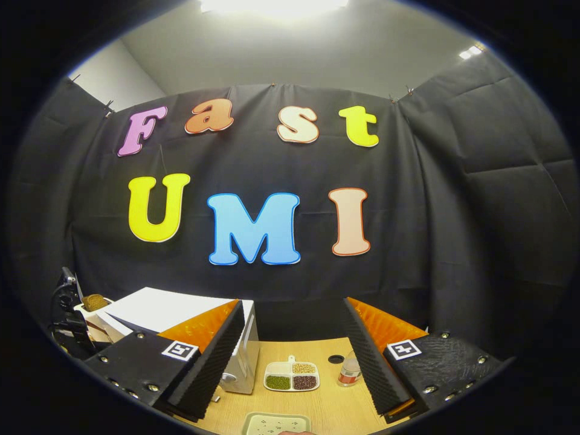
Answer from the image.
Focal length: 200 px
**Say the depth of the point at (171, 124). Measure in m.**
0.70

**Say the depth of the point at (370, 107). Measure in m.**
0.82

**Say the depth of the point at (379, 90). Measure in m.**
0.87

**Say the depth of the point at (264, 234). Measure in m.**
0.71

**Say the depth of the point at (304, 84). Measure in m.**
0.84

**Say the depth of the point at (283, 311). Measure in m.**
0.69

